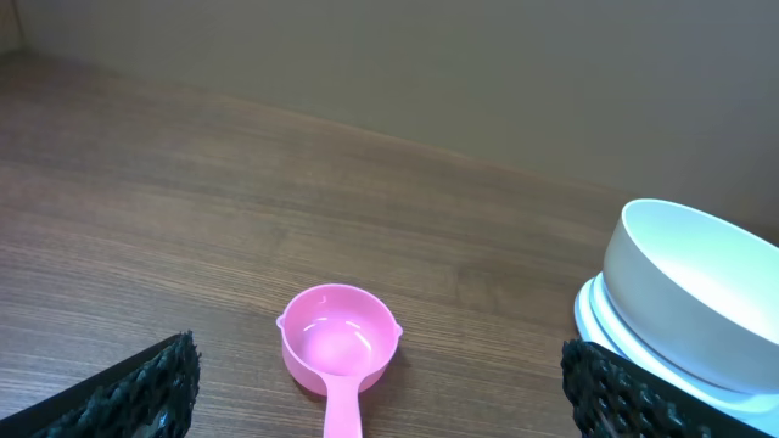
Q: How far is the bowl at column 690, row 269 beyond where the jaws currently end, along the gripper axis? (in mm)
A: Approximately 230 mm.
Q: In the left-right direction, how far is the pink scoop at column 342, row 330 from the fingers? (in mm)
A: My estimate is 33 mm left.
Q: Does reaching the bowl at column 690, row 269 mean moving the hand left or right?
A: Right, no doubt.
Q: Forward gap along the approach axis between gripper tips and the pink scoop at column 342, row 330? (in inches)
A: 5.7 in more.
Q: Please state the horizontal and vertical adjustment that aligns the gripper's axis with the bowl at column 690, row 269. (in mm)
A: Go 274 mm right and 125 mm down.
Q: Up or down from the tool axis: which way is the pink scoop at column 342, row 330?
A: The gripper should go down.
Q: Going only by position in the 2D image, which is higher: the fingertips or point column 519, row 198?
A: In the 2D image, point column 519, row 198 appears higher than the fingertips.
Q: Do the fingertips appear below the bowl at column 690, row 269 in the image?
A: Yes.
